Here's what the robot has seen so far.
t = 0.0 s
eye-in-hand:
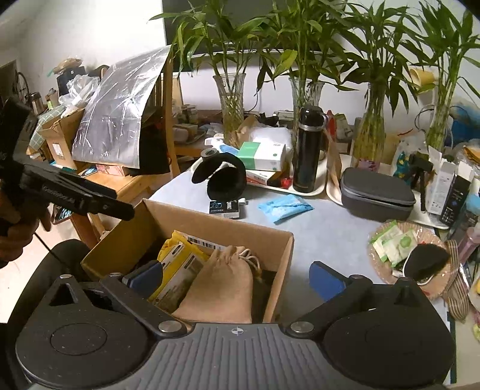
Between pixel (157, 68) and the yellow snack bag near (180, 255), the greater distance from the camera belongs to pixel (157, 68).
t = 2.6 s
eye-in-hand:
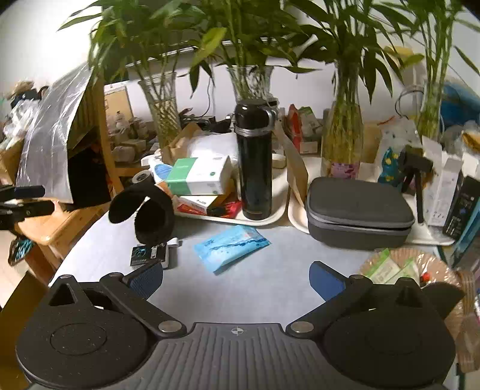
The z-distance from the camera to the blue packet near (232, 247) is 403 mm.
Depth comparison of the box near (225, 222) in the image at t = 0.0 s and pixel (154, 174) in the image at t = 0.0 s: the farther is pixel (154, 174) in the image at t = 0.0 s.
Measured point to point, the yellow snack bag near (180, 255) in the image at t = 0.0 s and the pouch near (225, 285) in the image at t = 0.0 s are 104 mm apart.
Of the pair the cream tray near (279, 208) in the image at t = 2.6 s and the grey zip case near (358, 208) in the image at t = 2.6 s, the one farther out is the cream tray.
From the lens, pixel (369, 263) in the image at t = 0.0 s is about 413 mm away.
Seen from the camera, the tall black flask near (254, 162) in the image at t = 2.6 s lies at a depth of 391 mm.
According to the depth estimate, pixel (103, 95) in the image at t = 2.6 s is 637 mm from the camera.
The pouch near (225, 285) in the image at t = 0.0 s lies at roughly 268 mm from the camera.
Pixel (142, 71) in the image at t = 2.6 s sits 467 mm from the camera.
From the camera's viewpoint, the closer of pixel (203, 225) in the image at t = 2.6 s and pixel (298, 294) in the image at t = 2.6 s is pixel (298, 294) in the image at t = 2.6 s.
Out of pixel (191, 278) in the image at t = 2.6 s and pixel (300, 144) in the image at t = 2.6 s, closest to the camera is pixel (191, 278) in the image at t = 2.6 s.
